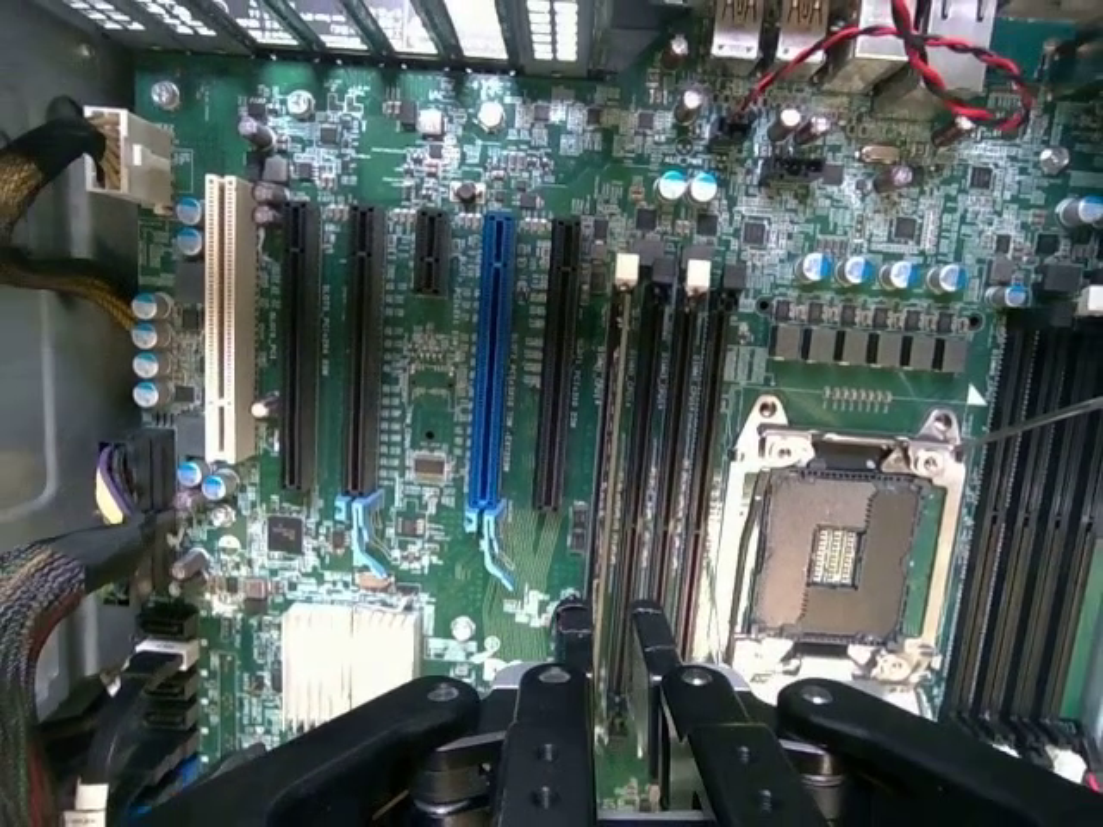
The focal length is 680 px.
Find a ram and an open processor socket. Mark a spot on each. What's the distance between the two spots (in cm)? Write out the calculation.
Ram: pixel (610, 517), depth: about 22.0 cm
Open processor socket: pixel (840, 553), depth: about 22.0 cm
Offset across the image: about 7.6 cm
Depth offset = 22.0 - 22.0 = 0.0 cm
Straight-line distance = sqrt(offset across the image^2 + depth offset^2) = sqrt(7.6^2 + 0.0^2) = 7.6 cm
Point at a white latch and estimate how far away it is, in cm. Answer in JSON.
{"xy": [626, 266], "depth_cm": 19.3}
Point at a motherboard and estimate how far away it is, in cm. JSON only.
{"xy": [416, 397], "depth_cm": 21.8}
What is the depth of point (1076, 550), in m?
0.22
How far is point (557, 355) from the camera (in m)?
0.21
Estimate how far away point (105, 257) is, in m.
0.20
